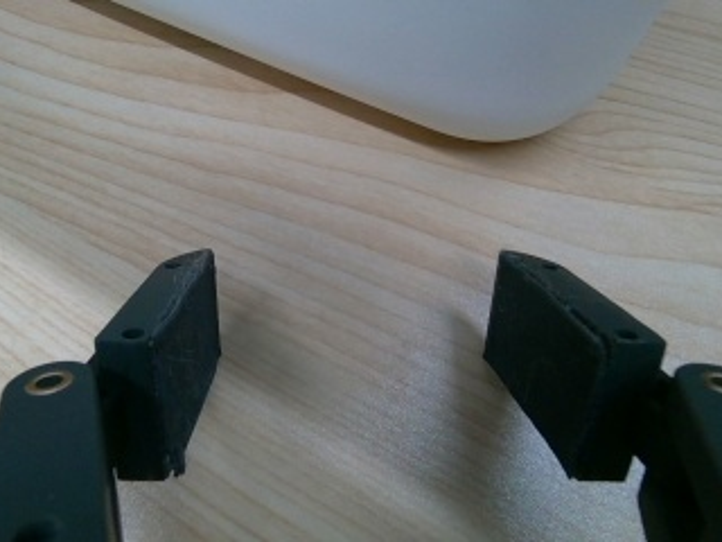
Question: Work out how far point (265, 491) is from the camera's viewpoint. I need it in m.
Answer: 0.092 m.

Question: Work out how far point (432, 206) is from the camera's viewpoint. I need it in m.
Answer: 0.127 m.

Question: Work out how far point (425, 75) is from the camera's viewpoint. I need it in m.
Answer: 0.117 m.

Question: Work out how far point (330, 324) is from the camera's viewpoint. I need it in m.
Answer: 0.109 m.

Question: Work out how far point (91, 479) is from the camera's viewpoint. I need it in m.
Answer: 0.045 m.

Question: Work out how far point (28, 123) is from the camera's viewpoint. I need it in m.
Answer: 0.131 m.

